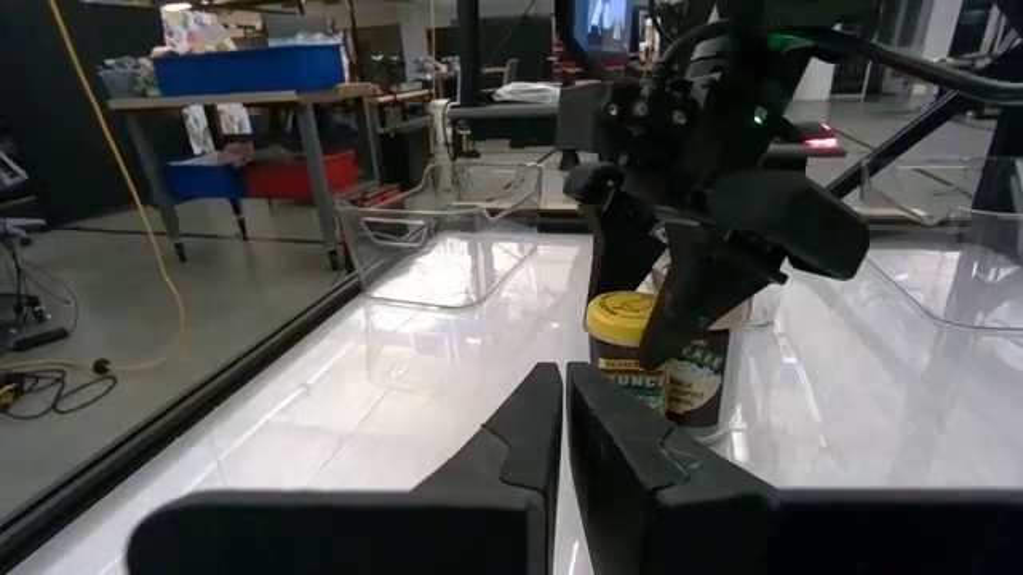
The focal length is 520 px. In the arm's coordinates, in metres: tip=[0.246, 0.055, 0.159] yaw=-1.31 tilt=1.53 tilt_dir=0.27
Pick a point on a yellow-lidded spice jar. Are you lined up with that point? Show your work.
Yellow-lidded spice jar: pixel (619, 310)
Where the gripper would land if it went straight down: below the image
Error right in the image ≈ 0.041 m
Error up in the image ≈ 0.158 m
Image right, in the arm's axes = (cos(yaw), sin(yaw)) = (cos(-1.31), sin(-1.31)) = (0.258, -0.966)
Image up, in the arm's axes = (-sin(yaw), cos(yaw)) = (0.966, 0.258)
Move = error right × image right + error up × image up = 0.041 × (0.258, -0.966) + 0.158 × (0.966, 0.258) = (0.163, 0.001) m
Goal = tip + move = (0.246, 0.055) + (0.163, 0.001) = (0.409, 0.056) m
Length of the move = √(0.163² + 0.001²) = 0.163 m
Lined up (within 0.02 m)? 0.163 ≥ 0.02, so no
